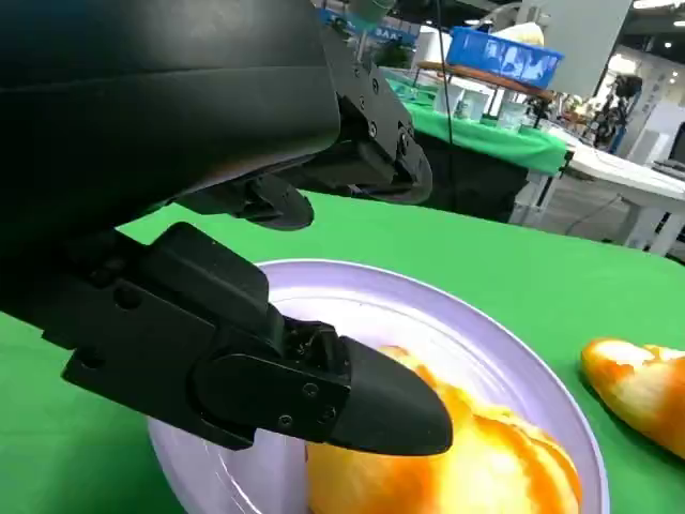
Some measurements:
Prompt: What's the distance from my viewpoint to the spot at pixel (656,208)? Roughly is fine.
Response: Roughly 98cm.

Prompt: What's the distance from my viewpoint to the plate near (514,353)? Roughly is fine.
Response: Roughly 24cm.

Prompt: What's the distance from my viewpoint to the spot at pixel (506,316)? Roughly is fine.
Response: Roughly 32cm.

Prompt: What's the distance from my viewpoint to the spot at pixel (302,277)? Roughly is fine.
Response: Roughly 26cm.

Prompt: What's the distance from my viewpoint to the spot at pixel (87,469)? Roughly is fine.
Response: Roughly 15cm.

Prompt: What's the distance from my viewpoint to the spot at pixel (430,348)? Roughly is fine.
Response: Roughly 25cm.

